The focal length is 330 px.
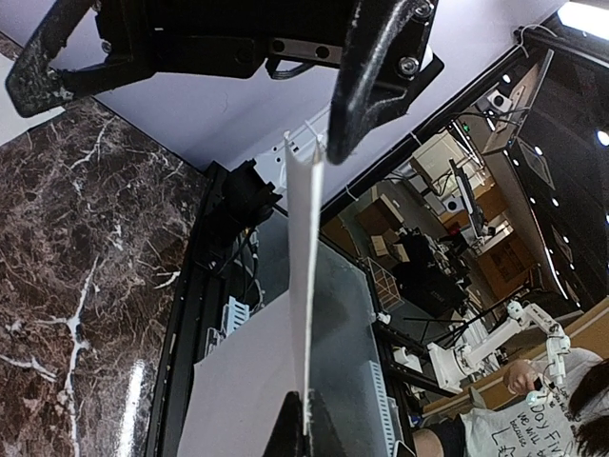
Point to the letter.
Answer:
(306, 286)

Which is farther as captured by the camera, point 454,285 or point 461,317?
point 461,317

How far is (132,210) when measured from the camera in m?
0.45

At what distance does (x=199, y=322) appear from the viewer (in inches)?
16.79

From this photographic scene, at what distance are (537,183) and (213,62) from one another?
5.82 metres

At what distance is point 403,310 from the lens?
10.393 feet

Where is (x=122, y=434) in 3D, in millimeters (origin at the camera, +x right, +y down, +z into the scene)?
(-176, 207, 252)

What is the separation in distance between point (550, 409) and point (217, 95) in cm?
121.2

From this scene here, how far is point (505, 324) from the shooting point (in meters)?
0.74

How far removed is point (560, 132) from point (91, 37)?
4817mm

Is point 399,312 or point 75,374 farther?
point 399,312

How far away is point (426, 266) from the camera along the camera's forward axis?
327.7cm

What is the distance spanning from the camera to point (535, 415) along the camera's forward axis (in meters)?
0.68

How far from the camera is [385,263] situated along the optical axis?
3.38 metres

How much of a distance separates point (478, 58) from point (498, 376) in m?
2.16

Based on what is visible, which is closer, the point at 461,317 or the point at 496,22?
the point at 496,22

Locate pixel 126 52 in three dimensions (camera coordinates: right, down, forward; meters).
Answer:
(-0.071, -0.074, 0.110)

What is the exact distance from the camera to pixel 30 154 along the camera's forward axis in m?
0.35
